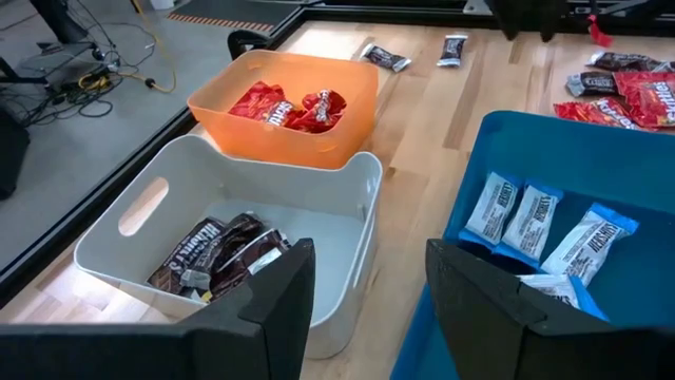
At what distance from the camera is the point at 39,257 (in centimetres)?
32.3

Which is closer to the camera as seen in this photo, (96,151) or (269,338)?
(269,338)

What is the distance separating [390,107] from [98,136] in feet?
7.59

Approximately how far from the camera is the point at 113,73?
263.4 cm

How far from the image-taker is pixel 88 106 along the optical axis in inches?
93.57

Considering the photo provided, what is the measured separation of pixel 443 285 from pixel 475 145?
0.654 ft

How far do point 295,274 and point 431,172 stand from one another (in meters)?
0.28

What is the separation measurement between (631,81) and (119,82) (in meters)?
3.02

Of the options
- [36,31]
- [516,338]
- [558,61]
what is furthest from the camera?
[36,31]

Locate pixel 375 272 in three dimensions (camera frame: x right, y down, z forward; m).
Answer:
(0.029, 0.065, 0.278)

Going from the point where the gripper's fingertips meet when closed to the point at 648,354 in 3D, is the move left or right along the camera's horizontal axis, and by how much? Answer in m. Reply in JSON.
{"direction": "right", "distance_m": 0.024}

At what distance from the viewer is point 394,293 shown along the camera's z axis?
263 mm

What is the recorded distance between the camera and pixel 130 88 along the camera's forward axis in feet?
8.11

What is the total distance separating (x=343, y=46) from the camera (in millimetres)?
549

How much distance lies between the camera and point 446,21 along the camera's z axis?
54.1cm

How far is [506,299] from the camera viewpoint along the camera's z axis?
6.7cm

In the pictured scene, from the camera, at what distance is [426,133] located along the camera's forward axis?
1.253ft

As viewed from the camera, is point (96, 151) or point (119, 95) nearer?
point (96, 151)

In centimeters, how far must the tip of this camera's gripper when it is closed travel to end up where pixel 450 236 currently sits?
14.8

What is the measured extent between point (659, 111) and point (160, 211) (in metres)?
0.49

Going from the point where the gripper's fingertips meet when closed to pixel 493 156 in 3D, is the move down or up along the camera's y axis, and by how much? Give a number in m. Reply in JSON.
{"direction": "up", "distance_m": 0.052}

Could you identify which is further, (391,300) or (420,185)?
(420,185)

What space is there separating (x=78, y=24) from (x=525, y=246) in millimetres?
3834

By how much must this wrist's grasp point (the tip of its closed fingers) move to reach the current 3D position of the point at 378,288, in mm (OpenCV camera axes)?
(19, 56, 159)

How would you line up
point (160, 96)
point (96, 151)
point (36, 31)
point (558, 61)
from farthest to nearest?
point (36, 31)
point (160, 96)
point (96, 151)
point (558, 61)

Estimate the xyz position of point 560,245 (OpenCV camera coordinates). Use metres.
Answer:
(0.165, 0.039, 0.254)

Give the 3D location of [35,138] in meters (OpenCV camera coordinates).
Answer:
(-1.969, -0.351, 2.181)
